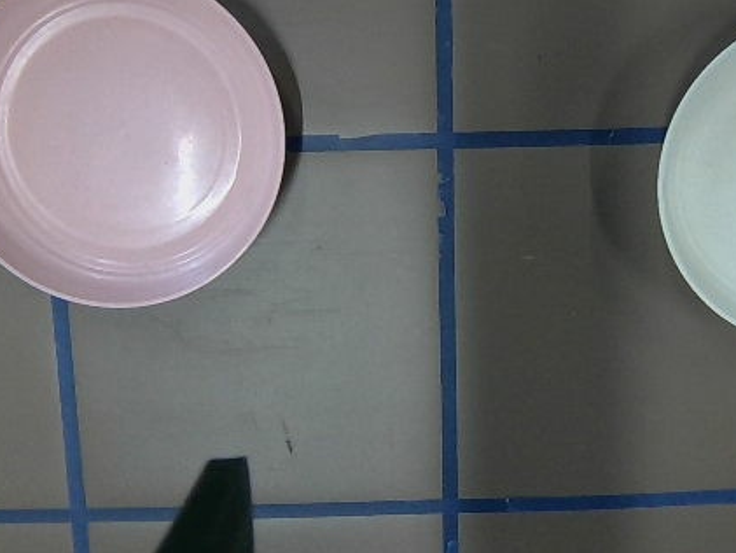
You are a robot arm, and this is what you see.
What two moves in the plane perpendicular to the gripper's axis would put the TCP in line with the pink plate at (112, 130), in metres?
The alignment correction needed for the pink plate at (112, 130) in the tool frame is 0.205 m left and 0.051 m up.

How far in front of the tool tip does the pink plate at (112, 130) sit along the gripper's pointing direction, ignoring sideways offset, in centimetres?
The approach depth from the fingertips to the pink plate at (112, 130) is about 33.2 cm.

